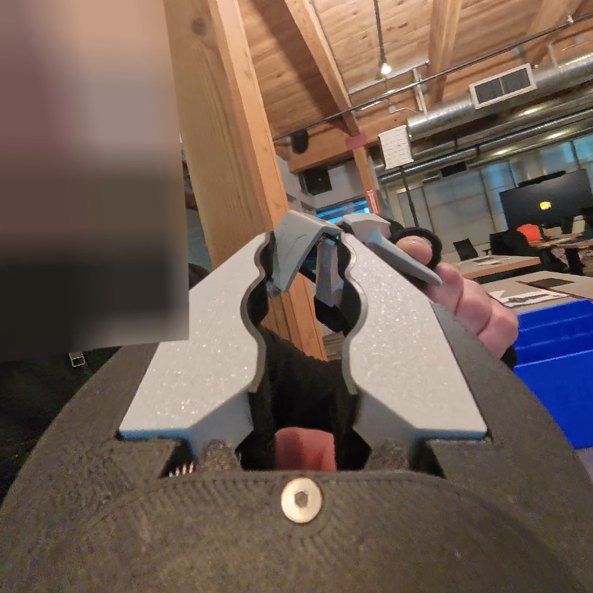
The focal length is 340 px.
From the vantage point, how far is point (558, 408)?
0.352m

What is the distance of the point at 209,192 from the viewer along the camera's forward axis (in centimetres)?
78.7

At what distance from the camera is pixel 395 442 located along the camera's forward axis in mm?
68

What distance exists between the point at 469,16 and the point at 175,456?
15.987ft

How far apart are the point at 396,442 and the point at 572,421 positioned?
1.323 ft

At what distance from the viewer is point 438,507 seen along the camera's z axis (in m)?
0.051

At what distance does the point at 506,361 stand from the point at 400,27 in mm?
4415

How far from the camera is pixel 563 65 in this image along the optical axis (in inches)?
145.50

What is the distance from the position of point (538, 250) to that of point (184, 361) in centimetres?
525.8

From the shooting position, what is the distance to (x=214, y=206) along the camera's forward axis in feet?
2.585

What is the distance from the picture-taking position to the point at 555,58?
3.893 meters

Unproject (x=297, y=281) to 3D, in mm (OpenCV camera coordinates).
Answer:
(4, -43, 829)

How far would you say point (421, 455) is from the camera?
6.6cm

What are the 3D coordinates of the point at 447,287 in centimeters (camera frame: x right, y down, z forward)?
(9.4, -0.7, 20.6)
